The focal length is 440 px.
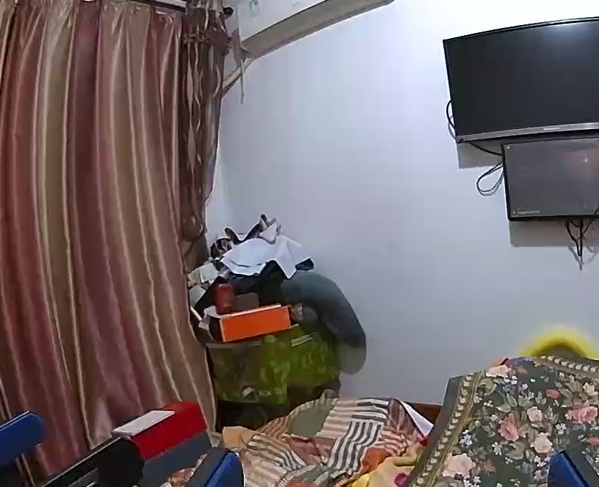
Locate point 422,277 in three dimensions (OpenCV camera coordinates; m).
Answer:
(0.492, 0.130, 1.727)

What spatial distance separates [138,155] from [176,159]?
231 mm

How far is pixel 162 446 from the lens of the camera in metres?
1.163

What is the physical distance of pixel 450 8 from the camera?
157.3cm

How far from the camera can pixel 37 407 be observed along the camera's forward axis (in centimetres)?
143.1

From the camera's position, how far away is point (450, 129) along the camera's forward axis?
1614mm

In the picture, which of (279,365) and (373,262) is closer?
(279,365)

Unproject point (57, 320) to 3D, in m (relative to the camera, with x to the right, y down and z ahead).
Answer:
(-1.001, 0.251, 1.600)

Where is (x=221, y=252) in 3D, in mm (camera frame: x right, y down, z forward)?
(-351, 30, 1979)

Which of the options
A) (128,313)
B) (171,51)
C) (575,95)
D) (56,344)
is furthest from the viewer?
(171,51)

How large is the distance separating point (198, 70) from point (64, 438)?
184.7 cm

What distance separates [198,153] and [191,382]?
3.729 ft

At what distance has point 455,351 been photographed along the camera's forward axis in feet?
5.414

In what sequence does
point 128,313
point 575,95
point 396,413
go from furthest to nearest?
point 128,313 → point 575,95 → point 396,413

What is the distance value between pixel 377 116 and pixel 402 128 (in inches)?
5.08

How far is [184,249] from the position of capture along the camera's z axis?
222.0cm

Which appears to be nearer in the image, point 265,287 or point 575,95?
point 575,95

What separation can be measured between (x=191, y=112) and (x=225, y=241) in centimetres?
75.9

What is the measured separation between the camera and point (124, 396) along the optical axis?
1729 mm

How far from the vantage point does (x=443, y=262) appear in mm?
1664

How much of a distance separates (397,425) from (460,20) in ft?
5.008

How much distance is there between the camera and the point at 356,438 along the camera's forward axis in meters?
1.125
